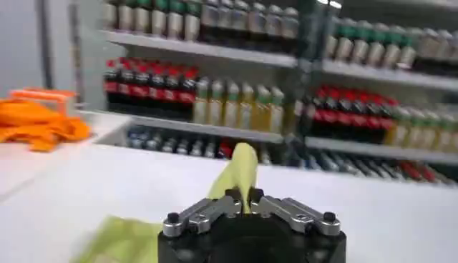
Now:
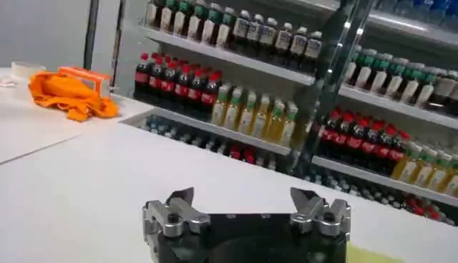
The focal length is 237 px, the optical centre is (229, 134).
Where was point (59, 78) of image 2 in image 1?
[13, 105]
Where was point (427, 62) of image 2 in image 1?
[403, 24]
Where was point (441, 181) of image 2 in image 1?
[430, 140]
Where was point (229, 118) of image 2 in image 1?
[213, 114]
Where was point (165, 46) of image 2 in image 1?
[132, 48]
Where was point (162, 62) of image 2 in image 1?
[131, 66]
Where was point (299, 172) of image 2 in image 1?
[294, 155]
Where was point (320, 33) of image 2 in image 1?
[295, 10]
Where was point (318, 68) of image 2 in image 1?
[298, 48]
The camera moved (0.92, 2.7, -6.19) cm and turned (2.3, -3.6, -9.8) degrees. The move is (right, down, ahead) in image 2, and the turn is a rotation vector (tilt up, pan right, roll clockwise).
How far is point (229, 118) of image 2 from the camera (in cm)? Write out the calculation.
Same point in image 1: (213, 114)
Lens distortion: small
Without the rotation = (213, 114) rotated by (-2.3, 3.6, 9.8) degrees = (231, 122)
Parallax in y = 122 - 118 = 4 px, too small to triangulate
Depth ≈ 119.0 cm
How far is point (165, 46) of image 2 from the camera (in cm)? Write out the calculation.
Same point in image 1: (132, 48)
Lens distortion: small
Without the rotation = (132, 48) rotated by (-2.3, 3.6, 9.8) degrees = (165, 47)
Parallax in y = 47 - 46 = 1 px, too small to triangulate
Depth ≈ 145.5 cm
